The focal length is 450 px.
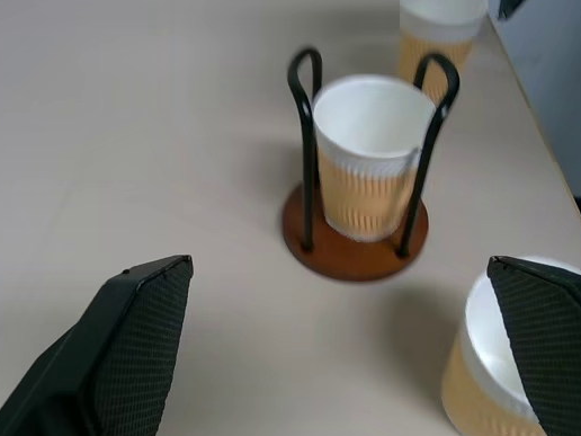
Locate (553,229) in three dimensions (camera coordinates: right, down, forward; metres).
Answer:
(0.186, 0.008, 0.311)

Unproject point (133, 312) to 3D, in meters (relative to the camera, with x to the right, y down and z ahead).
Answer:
(-0.025, 0.015, 0.071)

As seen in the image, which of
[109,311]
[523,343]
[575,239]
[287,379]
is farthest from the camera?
[575,239]

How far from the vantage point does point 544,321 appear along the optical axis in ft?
0.27

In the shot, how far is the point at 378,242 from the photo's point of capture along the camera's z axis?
0.29m

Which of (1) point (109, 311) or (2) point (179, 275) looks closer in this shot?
(1) point (109, 311)

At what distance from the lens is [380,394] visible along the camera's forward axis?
23.6 centimetres

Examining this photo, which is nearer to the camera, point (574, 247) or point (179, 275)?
point (179, 275)

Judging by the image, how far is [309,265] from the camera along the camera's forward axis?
285 millimetres

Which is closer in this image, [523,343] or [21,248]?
[523,343]

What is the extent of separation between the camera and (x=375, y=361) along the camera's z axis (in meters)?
0.25

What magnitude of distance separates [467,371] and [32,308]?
246 mm

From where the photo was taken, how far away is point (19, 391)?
59 mm

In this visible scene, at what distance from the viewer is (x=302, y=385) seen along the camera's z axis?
23.9 centimetres

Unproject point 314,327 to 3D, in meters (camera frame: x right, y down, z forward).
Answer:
(0.014, 0.065, 0.261)

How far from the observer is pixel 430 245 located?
302 millimetres

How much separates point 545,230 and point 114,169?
32.0cm

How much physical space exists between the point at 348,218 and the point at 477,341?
0.389 feet

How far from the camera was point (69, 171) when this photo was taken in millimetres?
340

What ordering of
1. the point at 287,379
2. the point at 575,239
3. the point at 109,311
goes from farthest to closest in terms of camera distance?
1. the point at 575,239
2. the point at 287,379
3. the point at 109,311

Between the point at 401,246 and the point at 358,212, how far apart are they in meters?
0.04

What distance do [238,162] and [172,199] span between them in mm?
59

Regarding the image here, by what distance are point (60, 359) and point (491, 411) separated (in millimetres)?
179
